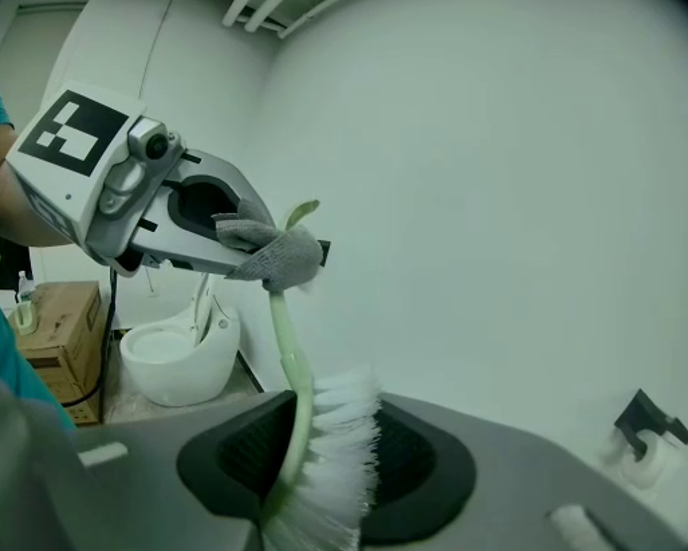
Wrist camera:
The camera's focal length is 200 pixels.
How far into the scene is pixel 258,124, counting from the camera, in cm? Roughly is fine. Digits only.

120

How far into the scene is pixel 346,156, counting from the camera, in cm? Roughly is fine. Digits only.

69

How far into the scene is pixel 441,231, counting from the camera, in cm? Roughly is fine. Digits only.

49

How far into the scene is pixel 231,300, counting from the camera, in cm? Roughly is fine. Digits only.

142

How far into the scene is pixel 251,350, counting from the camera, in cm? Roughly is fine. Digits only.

123

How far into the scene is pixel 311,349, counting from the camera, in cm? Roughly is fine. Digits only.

81

